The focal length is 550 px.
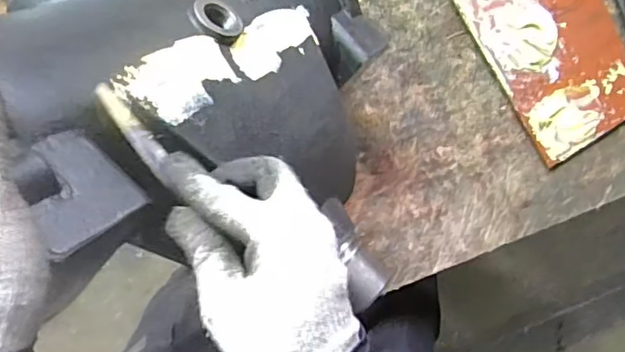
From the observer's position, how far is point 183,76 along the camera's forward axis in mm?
398

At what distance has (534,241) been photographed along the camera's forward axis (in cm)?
126.5

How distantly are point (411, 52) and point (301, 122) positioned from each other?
304 millimetres

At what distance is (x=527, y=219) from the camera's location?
2.458 ft

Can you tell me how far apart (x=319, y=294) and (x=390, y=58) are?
46.5cm

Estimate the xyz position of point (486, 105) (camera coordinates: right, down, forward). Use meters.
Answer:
(0.238, -0.096, 0.721)

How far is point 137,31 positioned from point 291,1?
0.17 metres

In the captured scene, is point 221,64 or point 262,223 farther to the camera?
point 221,64

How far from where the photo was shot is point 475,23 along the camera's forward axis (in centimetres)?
68.6

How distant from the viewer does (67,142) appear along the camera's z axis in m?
0.33

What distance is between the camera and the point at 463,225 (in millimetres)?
754

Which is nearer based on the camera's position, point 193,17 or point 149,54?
point 149,54

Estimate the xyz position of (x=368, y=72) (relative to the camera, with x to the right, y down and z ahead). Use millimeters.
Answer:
(75, -135, 715)

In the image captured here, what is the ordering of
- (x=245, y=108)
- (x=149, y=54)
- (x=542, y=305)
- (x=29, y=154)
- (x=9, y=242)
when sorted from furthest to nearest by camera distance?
1. (x=542, y=305)
2. (x=245, y=108)
3. (x=149, y=54)
4. (x=29, y=154)
5. (x=9, y=242)

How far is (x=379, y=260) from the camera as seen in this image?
30.22 inches

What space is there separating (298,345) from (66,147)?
0.16 metres

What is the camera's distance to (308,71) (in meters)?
0.50

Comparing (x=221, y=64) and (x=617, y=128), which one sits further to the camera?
(x=617, y=128)

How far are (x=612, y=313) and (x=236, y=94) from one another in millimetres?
1310

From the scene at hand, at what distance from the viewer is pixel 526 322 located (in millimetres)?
1312

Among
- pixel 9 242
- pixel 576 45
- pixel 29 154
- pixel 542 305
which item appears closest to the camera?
pixel 9 242

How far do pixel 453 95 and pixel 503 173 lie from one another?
0.13 metres

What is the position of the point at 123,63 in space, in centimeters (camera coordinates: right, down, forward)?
(-11.5, -7.2, 37.1)
